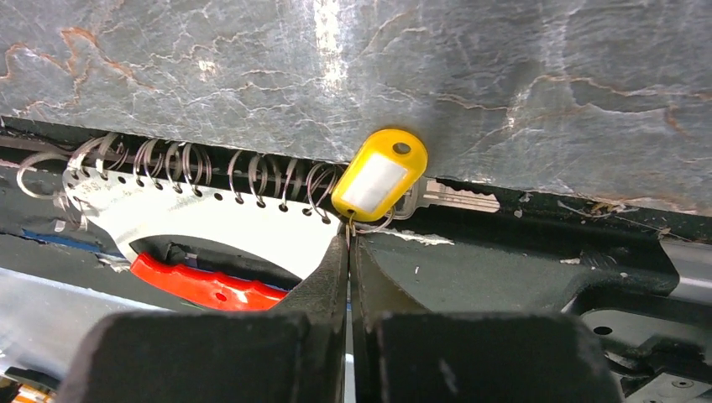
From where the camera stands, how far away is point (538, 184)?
4.55 inches

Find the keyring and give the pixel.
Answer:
[176, 210]

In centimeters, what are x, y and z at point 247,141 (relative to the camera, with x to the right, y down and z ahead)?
(-4.0, -2.3, 13.6)

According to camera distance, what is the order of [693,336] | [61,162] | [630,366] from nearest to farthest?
[693,336] → [630,366] → [61,162]

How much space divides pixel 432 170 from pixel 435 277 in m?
0.057

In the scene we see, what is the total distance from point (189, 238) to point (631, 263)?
0.644 feet

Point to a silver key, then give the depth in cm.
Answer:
(458, 197), 14.2 cm

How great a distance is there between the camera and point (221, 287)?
0.639ft

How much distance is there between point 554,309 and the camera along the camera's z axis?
153 millimetres

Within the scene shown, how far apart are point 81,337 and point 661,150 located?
46.9cm

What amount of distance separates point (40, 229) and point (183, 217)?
0.405 feet

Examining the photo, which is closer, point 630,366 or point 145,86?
point 145,86

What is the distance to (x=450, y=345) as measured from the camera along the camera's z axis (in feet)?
0.105

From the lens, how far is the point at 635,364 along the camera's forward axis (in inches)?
6.06

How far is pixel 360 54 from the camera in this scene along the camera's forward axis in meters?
0.103

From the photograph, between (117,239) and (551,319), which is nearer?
(551,319)

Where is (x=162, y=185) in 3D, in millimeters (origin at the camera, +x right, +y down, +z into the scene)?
(-88, -8, 165)

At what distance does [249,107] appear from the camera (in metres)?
0.125

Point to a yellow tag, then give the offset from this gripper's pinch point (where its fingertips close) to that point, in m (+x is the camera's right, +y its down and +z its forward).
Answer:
[380, 175], offset (0.011, -0.027, -0.027)

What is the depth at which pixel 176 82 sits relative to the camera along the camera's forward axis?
12.6 centimetres
